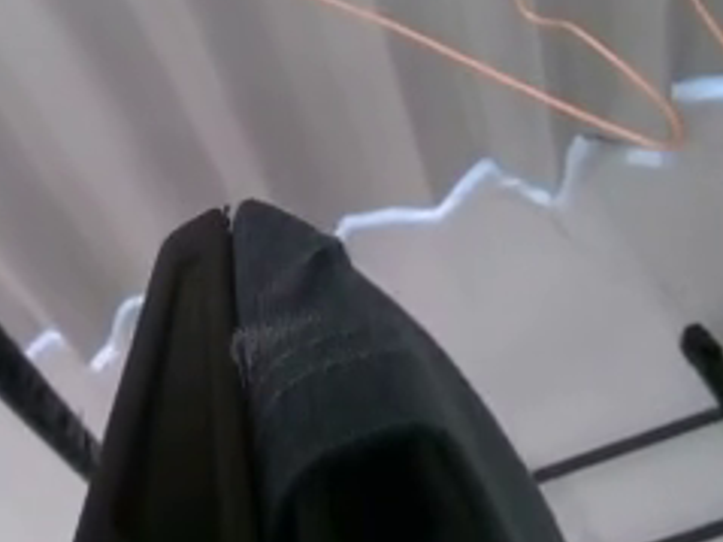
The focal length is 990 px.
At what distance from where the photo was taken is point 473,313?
5.189 ft

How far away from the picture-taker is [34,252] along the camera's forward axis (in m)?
1.50

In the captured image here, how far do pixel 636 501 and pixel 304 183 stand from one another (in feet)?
2.15

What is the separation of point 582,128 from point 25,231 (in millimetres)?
895

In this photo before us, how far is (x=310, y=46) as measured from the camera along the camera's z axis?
139.2 cm

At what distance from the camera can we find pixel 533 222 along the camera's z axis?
1.65 m

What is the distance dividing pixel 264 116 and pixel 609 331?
588 mm

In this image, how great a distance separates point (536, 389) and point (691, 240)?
1.077ft

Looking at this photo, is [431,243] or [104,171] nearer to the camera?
[104,171]

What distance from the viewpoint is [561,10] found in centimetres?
145.9

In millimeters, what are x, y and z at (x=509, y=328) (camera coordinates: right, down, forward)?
(212, 87, 1557)

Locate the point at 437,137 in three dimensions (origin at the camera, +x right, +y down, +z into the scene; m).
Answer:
(0.110, -0.208, 1.602)

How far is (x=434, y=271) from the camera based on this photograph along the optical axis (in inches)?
64.37

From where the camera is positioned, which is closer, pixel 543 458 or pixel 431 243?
pixel 543 458

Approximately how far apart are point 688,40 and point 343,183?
548mm

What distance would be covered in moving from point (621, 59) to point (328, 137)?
44.5 cm

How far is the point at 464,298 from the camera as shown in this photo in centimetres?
159.8

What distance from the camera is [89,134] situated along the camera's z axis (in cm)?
136.6

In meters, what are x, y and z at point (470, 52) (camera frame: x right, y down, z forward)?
(0.151, -0.319, 1.505)

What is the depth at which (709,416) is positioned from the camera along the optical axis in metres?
1.42
